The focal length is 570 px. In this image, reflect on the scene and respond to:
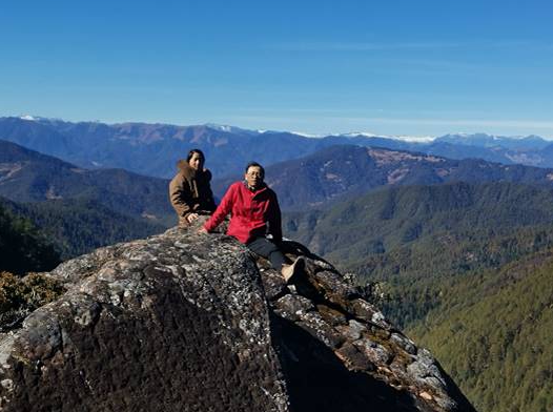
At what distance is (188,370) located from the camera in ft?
25.5

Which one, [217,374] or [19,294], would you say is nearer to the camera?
[217,374]

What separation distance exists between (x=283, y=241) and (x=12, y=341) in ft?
32.5

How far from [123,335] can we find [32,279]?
508 cm

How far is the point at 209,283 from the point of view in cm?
886

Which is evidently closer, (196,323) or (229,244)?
(196,323)

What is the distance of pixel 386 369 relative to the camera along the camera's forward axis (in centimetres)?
1272

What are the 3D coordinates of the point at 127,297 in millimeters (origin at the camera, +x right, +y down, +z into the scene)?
(-2049, 1271, 8040)

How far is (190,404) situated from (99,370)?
1231 mm

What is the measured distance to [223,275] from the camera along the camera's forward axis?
9116 mm

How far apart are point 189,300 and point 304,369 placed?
3.49 meters

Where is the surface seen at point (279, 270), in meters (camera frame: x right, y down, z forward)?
(0.07, 1.65, 14.59)

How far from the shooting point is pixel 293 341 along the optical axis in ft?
38.4

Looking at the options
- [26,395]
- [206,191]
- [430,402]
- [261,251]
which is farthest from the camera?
[206,191]

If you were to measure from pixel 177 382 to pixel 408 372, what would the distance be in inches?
280

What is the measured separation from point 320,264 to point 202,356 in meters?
9.72

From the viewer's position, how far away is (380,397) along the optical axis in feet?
37.6

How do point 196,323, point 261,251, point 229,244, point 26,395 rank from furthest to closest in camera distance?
point 261,251, point 229,244, point 196,323, point 26,395

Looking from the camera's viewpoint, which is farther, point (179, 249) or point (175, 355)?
point (179, 249)

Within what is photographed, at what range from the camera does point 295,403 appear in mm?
9689

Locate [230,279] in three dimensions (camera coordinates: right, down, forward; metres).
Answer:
(-0.72, 1.16, 9.13)

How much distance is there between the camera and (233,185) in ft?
44.5

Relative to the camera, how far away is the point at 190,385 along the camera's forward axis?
302 inches
